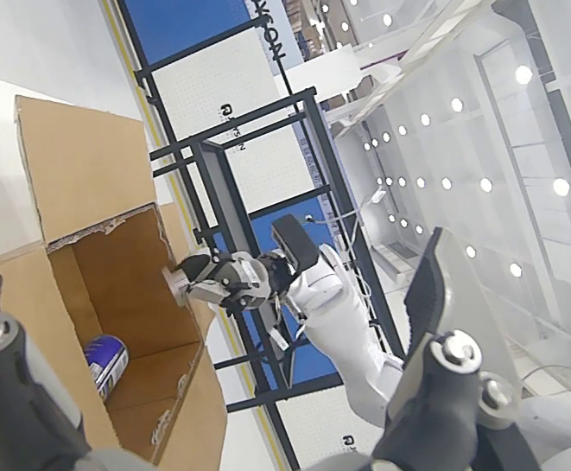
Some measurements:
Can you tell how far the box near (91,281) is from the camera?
About 620 mm.

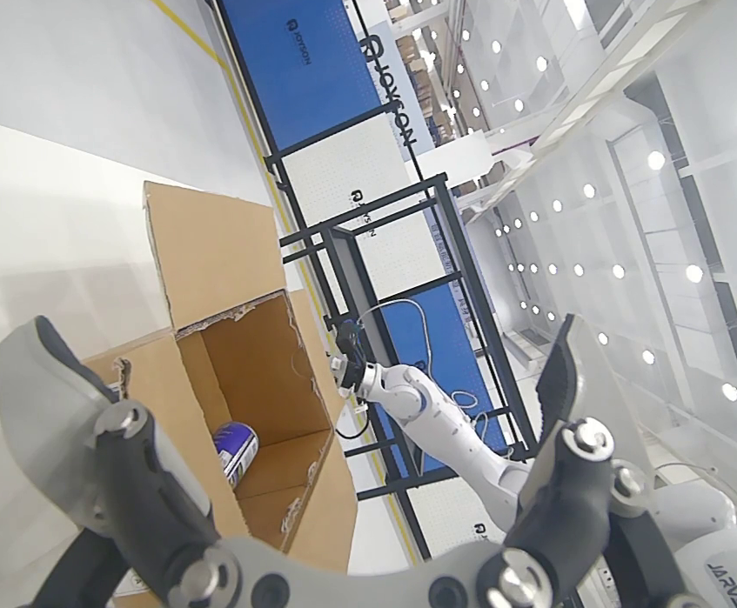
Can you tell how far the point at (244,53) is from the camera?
About 3279 mm.

